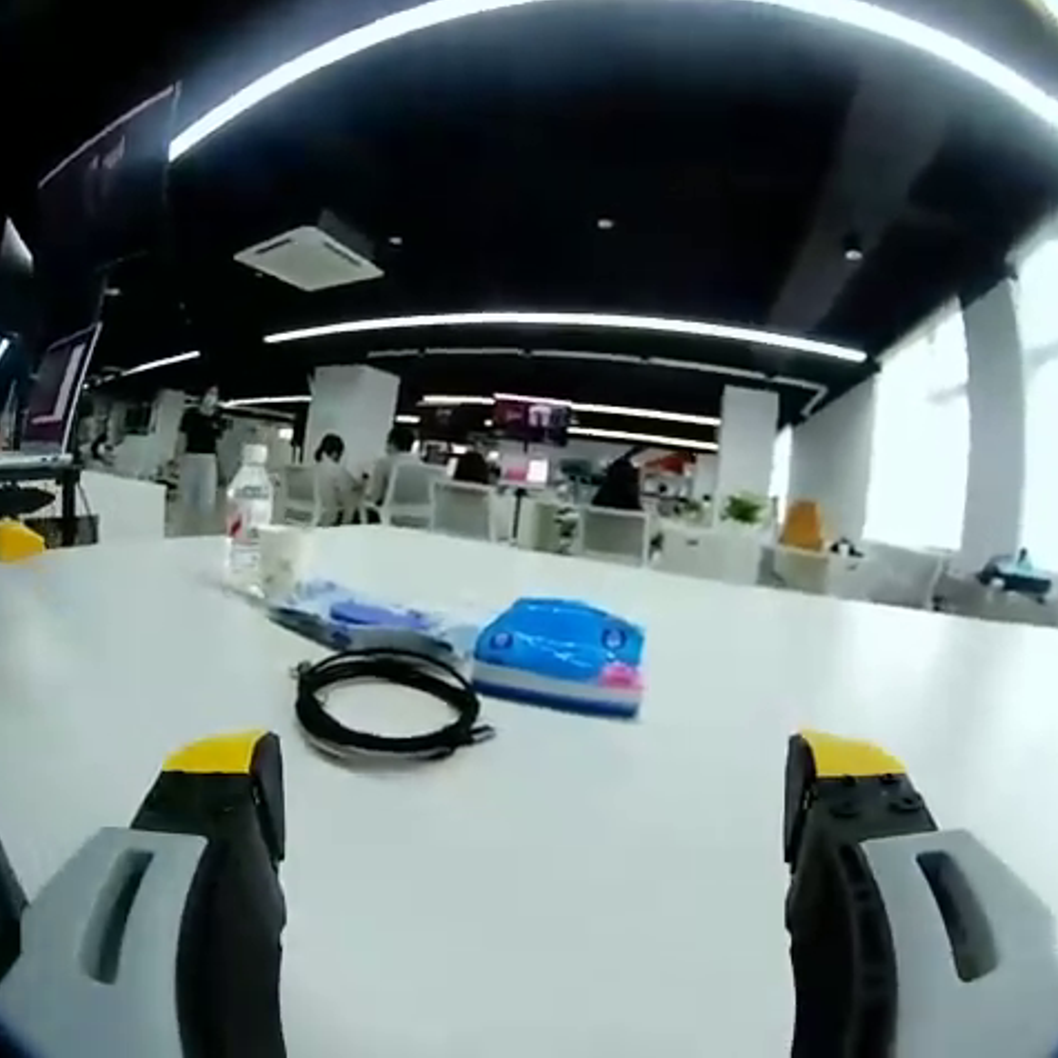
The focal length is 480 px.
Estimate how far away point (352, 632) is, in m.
0.388
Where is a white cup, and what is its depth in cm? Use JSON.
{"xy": [283, 541], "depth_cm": 47.2}
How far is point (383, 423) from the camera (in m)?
5.244
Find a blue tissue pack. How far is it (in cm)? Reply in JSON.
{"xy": [554, 652], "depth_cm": 35.1}
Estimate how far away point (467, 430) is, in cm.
394.9
